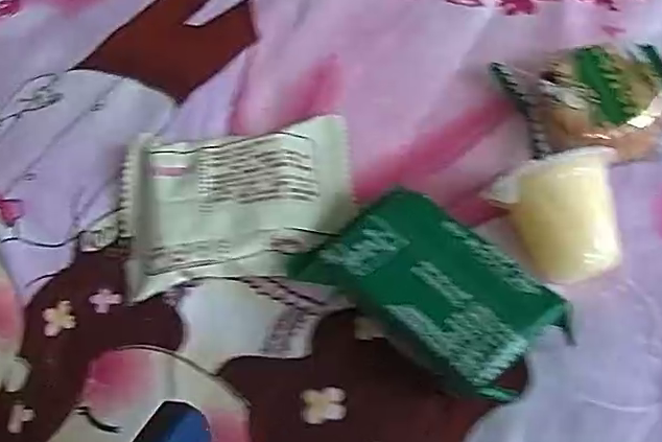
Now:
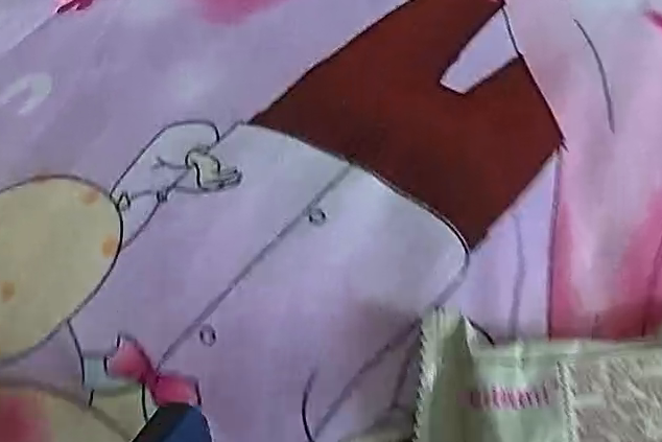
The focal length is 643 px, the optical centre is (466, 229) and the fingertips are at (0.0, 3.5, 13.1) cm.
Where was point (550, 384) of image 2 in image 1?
[197, 163]
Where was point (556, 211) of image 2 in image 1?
[241, 79]
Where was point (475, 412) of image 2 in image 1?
[149, 182]
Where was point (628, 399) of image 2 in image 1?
[247, 166]
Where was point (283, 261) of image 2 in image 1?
[75, 132]
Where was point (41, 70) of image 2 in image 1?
out of view
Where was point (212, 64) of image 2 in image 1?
[57, 43]
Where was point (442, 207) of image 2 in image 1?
[167, 88]
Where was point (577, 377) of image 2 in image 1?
[215, 157]
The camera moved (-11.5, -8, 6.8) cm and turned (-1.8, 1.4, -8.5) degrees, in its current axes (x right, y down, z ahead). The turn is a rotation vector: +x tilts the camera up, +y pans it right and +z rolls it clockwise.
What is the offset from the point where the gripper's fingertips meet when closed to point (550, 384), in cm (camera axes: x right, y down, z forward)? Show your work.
In image 1: (197, 163)
Lens distortion: too large to triangulate
Depth ≈ 14.2 cm
Right of the camera = (x − centre x) × depth ÷ focal length = (550 − 466) × 14.2 ÷ 643 = 1.9 cm
Down from the camera = (y − centre y) × depth ÷ focal length = (384 − 229) × 14.2 ÷ 643 = 3.4 cm
Offset = (right, down, depth) − fingertips = (1.9, 3.4, 14.2) − (0.0, 3.5, 13.1) = (1.9, -0.1, 1.1) cm
Between the fingers? maybe
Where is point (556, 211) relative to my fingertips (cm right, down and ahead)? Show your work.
In image 1: (241, 79)
Lens distortion: significant, but it mostly cancels in the depth
Without the rotation = (241, 79) rotated by (1.8, -1.4, 8.5) degrees = (248, 23)
Shift in x = 248 − 556 = -308 px
Pixels from centre = 248 − 466 = -218 px
Depth = (focal length × move right − pixels from centre × move ahead) ÷ shift = (643 × (-11.5) − (-218) × 6.8) ÷ (-308) = (-7394.5 − (-1482.4)) ÷ (-308) = -5912.1 ÷ (-308) = 19.2 cm
Right of the camera = (x − centre x) × depth ÷ focal length = (556 − 466) × 19.2 ÷ 643 = 2.7 cm
Down from the camera = (y − centre y) × depth ÷ focal length = (211 − 229) × 19.2 ÷ 643 = -0.5 cm
Offset = (right, down, depth) − fingertips = (2.7, -0.5, 19.2) − (0.0, 3.5, 13.1) = (2.7, -4.0, 6.1) cm
Between the fingers? no
